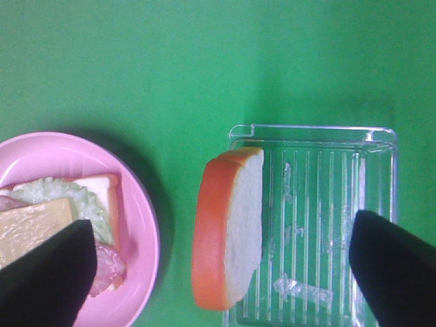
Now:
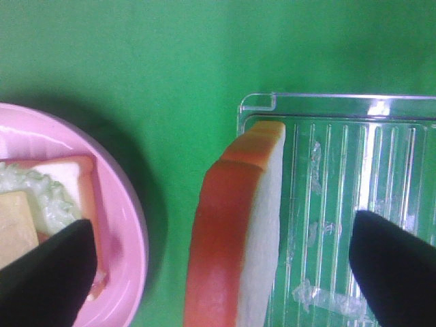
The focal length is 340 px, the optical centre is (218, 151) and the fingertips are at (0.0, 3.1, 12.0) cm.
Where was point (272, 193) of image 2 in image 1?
[252, 190]
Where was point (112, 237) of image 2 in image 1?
[130, 239]
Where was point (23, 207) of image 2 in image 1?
[66, 211]
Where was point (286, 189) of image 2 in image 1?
[266, 200]
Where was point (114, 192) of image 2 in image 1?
[134, 202]
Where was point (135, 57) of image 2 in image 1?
[153, 101]
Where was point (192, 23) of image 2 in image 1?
[195, 77]
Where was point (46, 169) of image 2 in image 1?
[84, 182]
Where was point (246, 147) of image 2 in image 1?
[231, 154]
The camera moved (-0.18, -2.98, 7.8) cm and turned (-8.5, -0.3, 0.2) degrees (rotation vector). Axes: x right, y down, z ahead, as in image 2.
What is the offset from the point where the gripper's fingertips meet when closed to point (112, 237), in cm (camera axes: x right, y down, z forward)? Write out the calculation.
Same point in image 1: (130, 239)
Lens distortion: small
Corrected for the turn = (130, 239) rotated by (8.5, 0.3, -0.2) degrees = (134, 187)
Shift in y = 187 - 237 = -50 px
Pixels from centre = 187 - 151 = 36 px
Depth = (focal length · move down - pixels from centre · move ahead) / shift = (340 · (-2.98) - 36 · 7.8) / (-50) = (-1013.2 - 280.8) / (-50) = -1294 / (-50) = 25.9 cm
Right of the camera = (x - centre x) · depth / focal length = (112 - 218) · 25.9 / 340 = -8.1 cm
Down from the camera = (y - centre y) · depth / focal length = (237 - 151) · 25.9 / 340 = 6.6 cm
From the fingertips = (right, down, depth) - fingertips = (-8.1, 6.6, 25.9) - (0.0, 3.1, 12.0) = (-8.1, 3.5, 13.9) cm
Between the fingers? no
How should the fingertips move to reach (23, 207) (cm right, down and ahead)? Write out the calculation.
Same point in image 1: (66, 211)
Lens distortion: small
Corrected for the turn = (66, 211) rotated by (8.5, 0.3, -0.2) degrees = (71, 160)
Shift in x = 71 - 23 = 48 px
Pixels from centre = 71 - 218 = -147 px
Depth = (focal length · move right - pixels from centre · move ahead) / shift = (340 · (-0.18) - (-147) · 7.8) / 48 = (-61.2 - (-1146.6)) / 48 = 1085.4 / 48 = 22.6 cm
Right of the camera ≈ -12.7 cm
Down from the camera ≈ 3.7 cm
From the fingertips = (right, down, depth) - fingertips = (-12.7, 3.7, 22.6) - (0.0, 3.1, 12.0) = (-12.7, 0.6, 10.6) cm
Between the fingers? no
